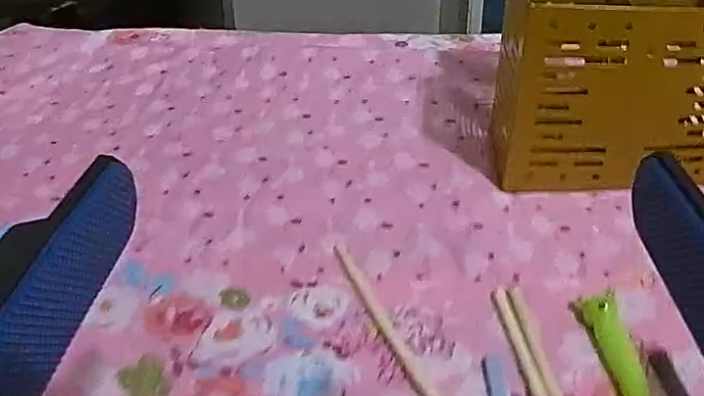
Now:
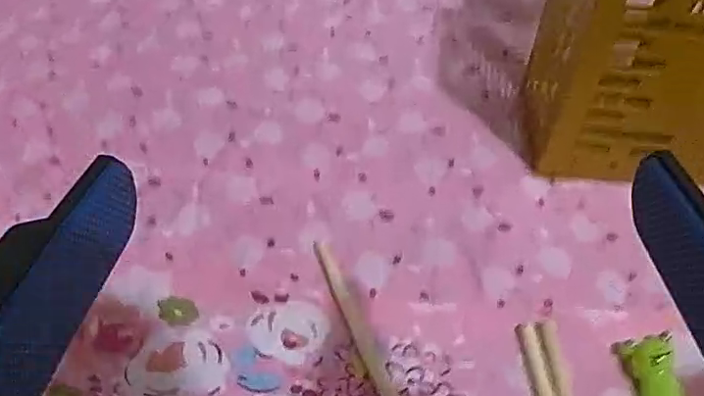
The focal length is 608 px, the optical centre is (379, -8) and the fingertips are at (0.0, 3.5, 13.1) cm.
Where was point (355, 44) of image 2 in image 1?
[355, 110]
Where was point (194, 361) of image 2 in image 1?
[250, 330]
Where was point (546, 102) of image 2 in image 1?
[504, 135]
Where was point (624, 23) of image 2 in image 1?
[548, 64]
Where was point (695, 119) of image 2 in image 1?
[623, 133]
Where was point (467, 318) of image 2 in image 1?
[453, 289]
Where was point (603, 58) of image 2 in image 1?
[535, 93]
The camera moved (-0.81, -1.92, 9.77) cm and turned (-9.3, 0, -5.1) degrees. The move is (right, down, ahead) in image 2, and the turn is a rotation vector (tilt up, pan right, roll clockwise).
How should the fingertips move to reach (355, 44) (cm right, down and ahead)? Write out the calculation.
Same point in image 1: (355, 110)
Lens distortion: small
With the camera's turn undone = (355, 110) rotated by (9.3, 0, 5.1) degrees = (350, 7)
Shift in y = 7 - 44 = -37 px
Pixels from centre = 7 - (-8) = 15 px
Depth = (focal length * move down - pixels from centre * move ahead) / shift = (608 * (-1.92) - 15 * 9.77) / (-37) = (-1167.36 - 146.55) / (-37) = -1313.91 / (-37) = 35.5 cm
Right of the camera = (x - centre x) * depth / focal length = (355 - 379) * 35.5 / 608 = -1.4 cm
Down from the camera = (y - centre y) * depth / focal length = (44 - (-8)) * 35.5 / 608 = 3.0 cm
From the fingertips = (right, down, depth) - fingertips = (-1.4, 3.0, 35.5) - (0.0, 3.5, 13.1) = (-1.4, -0.5, 22.4) cm
Would closing now pinch that exact spot? no
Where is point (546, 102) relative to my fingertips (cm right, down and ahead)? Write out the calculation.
Same point in image 1: (504, 135)
Lens distortion: small
With the camera's turn undone = (504, 135) rotated by (9.3, 0, 5.1) degrees = (492, 44)
Shift in y = 44 - 102 = -58 px
Pixels from centre = 44 - (-8) = 52 px
Depth = (focal length * move down - pixels from centre * move ahead) / shift = (608 * (-1.92) - 52 * 9.77) / (-58) = (-1167.36 - 508.04) / (-58) = -1675.4 / (-58) = 28.9 cm
Right of the camera: about 8.3 cm
Down from the camera: about 5.5 cm
From the fingertips = (right, down, depth) - fingertips = (8.3, 5.5, 28.9) - (0.0, 3.5, 13.1) = (8.3, 2.0, 15.8) cm
Would closing now pinch that exact spot? no
